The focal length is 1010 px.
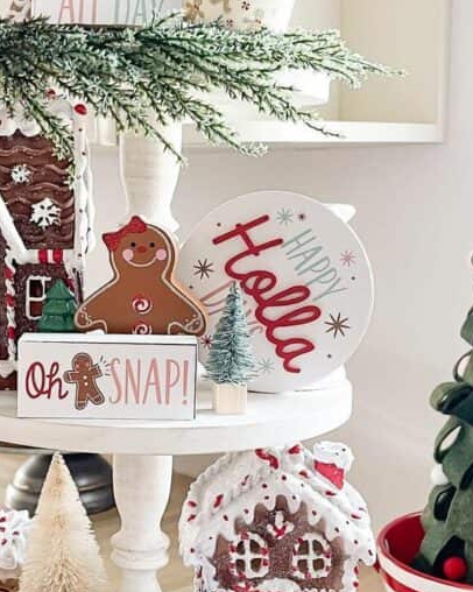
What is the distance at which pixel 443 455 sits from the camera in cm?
117

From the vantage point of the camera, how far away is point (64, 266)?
2.58ft

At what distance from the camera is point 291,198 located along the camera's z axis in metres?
0.79

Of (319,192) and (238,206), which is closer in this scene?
(238,206)

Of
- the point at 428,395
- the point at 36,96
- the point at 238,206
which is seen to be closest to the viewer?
the point at 36,96

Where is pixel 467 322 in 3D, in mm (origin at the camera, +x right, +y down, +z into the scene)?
(251, 29, 1125)

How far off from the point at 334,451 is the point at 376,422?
26.0 inches

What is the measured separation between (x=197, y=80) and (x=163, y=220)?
17cm

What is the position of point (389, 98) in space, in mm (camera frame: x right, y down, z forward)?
(214, -277, 1463)

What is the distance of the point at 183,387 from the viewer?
2.27ft

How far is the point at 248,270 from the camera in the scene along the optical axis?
799 millimetres

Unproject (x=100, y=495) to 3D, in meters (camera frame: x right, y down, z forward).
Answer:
(-0.23, 0.34, 1.68)

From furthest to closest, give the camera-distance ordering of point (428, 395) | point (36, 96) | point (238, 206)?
point (428, 395)
point (238, 206)
point (36, 96)

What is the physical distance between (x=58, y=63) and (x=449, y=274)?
867 millimetres

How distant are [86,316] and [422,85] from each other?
0.82m

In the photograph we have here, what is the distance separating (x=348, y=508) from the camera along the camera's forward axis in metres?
0.86

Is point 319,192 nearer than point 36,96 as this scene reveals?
No

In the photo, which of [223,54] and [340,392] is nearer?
[223,54]

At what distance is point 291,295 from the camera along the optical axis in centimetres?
80

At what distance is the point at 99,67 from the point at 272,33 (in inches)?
5.5

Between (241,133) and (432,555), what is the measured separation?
20.3 inches

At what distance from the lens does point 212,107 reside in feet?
2.27

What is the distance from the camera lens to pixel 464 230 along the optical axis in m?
1.39
